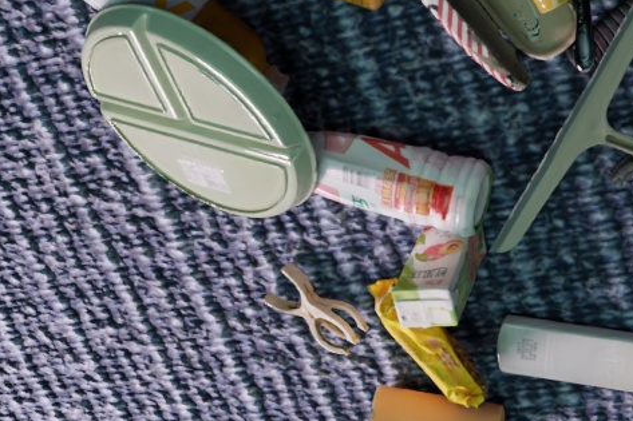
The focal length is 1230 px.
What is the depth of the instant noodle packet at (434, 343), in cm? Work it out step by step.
Opposite edges: (374, 283), (482, 404)
True size ≈ 14.7 cm
Apparent size = √((482 − 374)² + (404 − 283)²) = 162 px
Depth = focal length × true size ÷ apparent size = 1230 × 14.7 ÷ 162 = 111.6 cm
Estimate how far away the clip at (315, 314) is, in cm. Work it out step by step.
Opposite edges: (281, 269), (367, 330)
True size ≈ 10.0 cm
Apparent size = √((367 − 281)² + (330 − 269)²) = 105 px
Depth = focal length × true size ÷ apparent size = 1230 × 10.0 ÷ 105 = 117.1 cm
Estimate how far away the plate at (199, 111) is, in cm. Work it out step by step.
Opposite edges: (95, 15), (297, 204)
True size ≈ 23.2 cm
Apparent size = √((297 − 95)² + (204 − 15)²) = 277 px
Depth = focal length × true size ÷ apparent size = 1230 × 23.2 ÷ 277 = 103.0 cm
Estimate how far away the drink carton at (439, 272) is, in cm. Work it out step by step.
Opposite edges: (447, 231), (411, 328)
True size ≈ 8.9 cm
Apparent size = √((447 − 411)² + (328 − 231)²) = 103 px
Depth = focal length × true size ÷ apparent size = 1230 × 8.9 ÷ 103 = 106.3 cm
